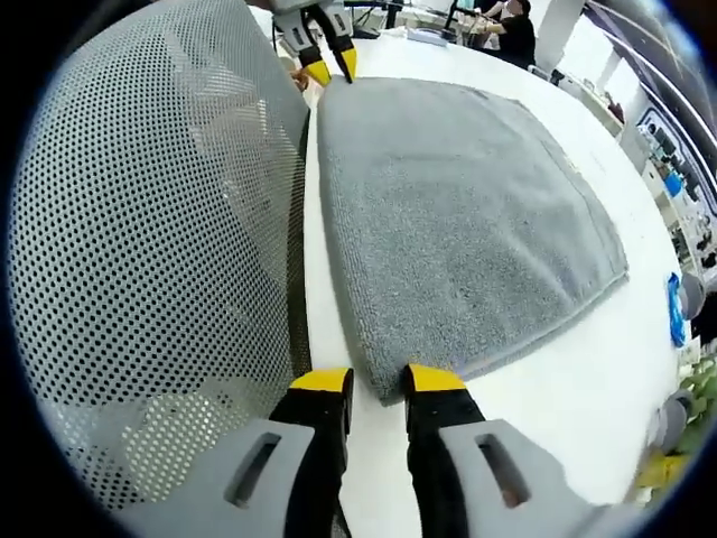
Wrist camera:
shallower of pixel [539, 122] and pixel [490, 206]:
Pixel [490, 206]
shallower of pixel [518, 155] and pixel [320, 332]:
Pixel [320, 332]
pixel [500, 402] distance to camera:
12 centimetres
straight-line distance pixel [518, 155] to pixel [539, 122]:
20 centimetres
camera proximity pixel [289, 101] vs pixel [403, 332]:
Pixel [403, 332]
